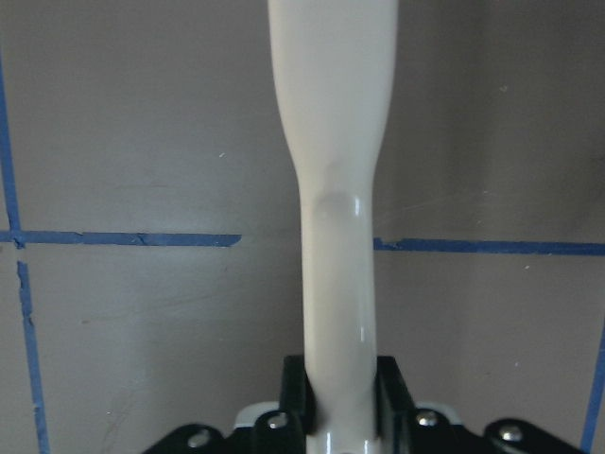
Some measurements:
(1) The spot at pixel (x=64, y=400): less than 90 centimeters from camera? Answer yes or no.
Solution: yes
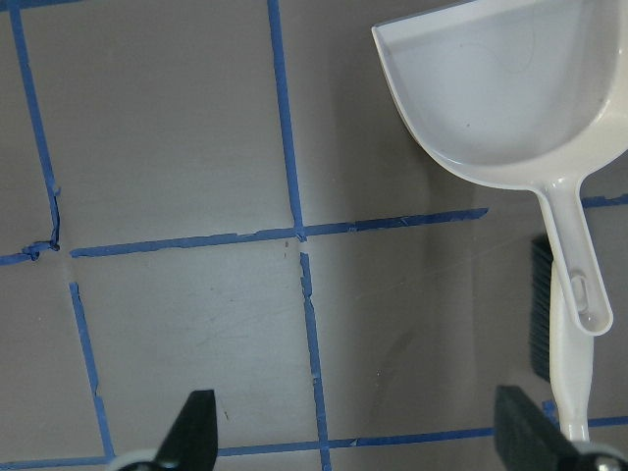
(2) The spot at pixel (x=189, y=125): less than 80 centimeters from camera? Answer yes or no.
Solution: yes
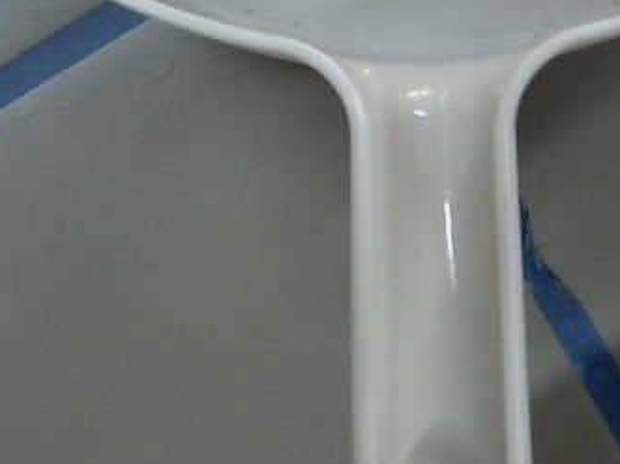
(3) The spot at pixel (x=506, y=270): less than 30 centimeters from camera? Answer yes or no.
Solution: yes
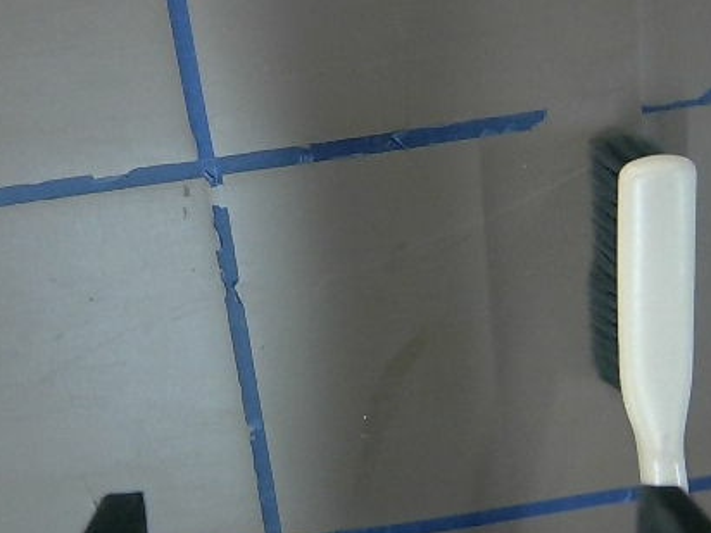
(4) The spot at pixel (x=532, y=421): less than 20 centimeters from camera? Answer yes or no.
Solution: no
